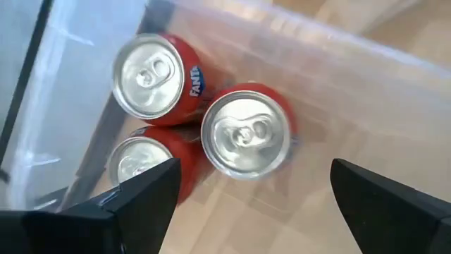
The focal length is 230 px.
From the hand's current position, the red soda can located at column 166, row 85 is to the left.
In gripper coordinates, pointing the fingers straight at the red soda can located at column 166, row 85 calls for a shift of 5 cm to the left and 3 cm up.
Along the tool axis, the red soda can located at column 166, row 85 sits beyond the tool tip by 5 cm.
